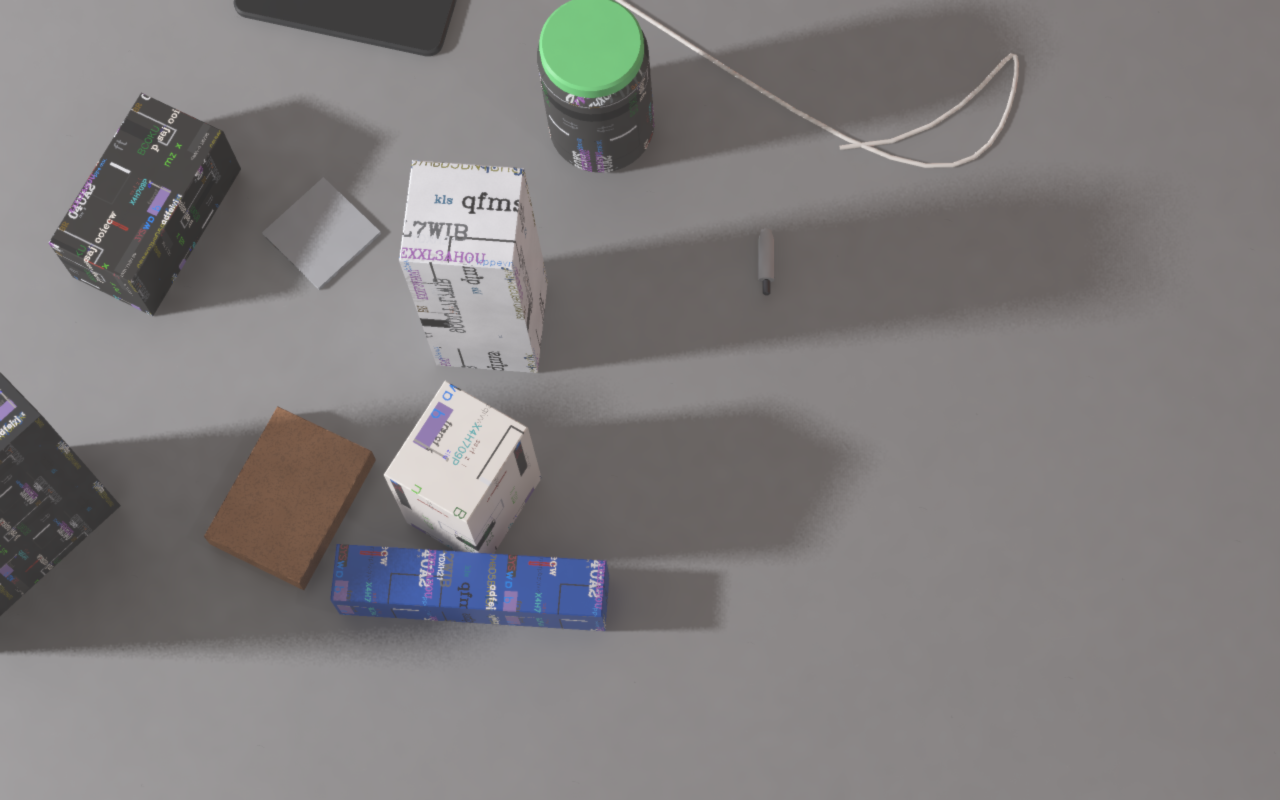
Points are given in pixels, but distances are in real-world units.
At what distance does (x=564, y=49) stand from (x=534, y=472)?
0.29 metres

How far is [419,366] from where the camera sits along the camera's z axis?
70.68 inches

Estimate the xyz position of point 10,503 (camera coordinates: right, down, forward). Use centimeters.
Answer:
(-40.6, 6.7, 162.9)

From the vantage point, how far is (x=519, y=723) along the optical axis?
1.71 m

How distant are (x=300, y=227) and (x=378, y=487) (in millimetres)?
204

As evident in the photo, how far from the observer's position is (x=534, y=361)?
1.76 meters

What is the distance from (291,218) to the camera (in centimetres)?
182.9

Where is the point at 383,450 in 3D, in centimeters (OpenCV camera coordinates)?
(-18.0, 3.5, 177.7)

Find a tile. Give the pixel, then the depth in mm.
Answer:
(321, 233), 1824 mm

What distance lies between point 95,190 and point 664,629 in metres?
0.50

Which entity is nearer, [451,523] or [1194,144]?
[451,523]

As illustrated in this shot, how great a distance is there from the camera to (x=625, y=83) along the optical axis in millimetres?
1712

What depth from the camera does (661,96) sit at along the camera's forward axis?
1.85 meters

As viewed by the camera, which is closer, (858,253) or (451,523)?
(451,523)

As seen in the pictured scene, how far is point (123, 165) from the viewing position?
1.78 meters

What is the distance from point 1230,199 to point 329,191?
2.128 ft

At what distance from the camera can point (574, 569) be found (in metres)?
1.70

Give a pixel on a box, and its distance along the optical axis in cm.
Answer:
[464,472], 164.3 cm
